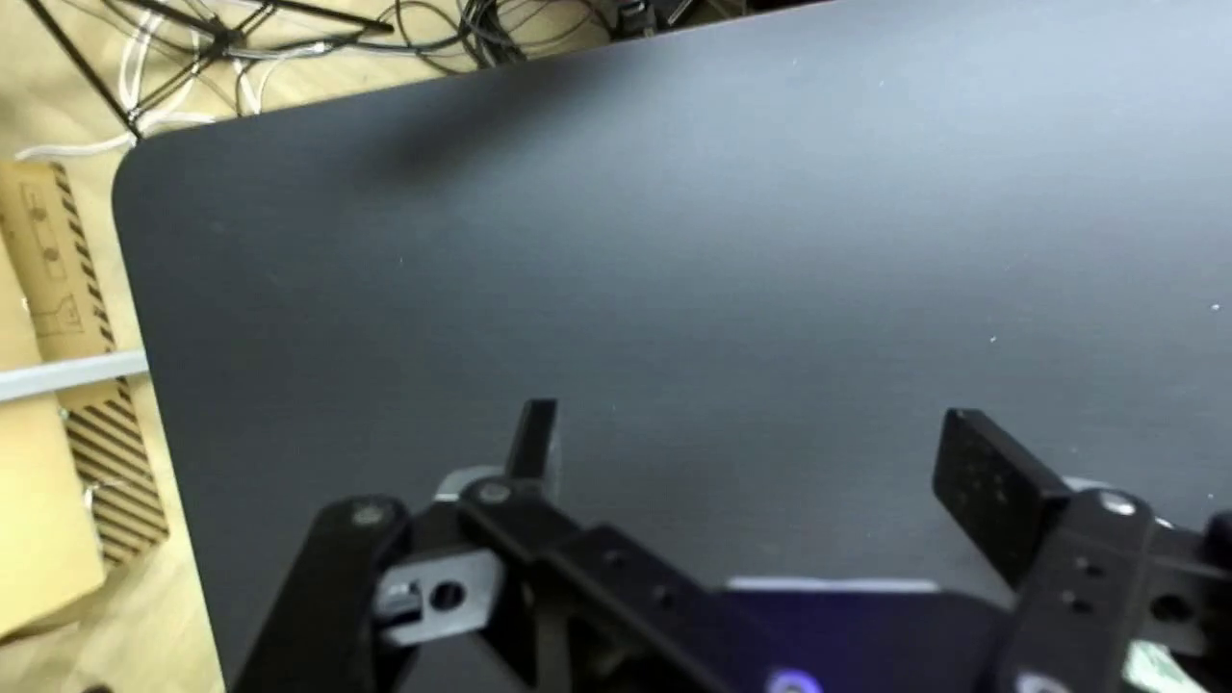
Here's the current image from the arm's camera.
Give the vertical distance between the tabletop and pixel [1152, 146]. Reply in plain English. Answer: It's 0.0cm up.
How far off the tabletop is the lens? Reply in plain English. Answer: It's 45.8cm up.
